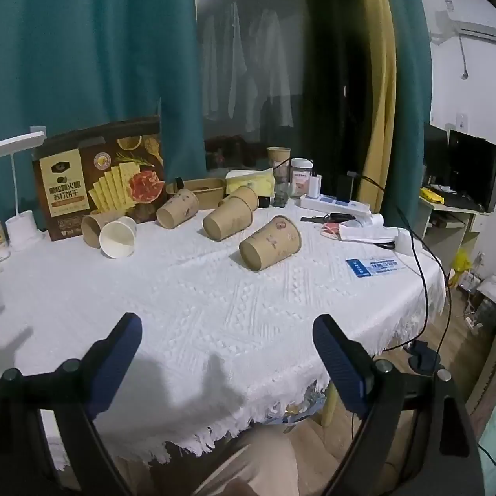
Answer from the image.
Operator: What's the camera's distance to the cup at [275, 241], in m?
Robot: 0.366 meters
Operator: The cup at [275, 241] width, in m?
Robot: 0.059 meters
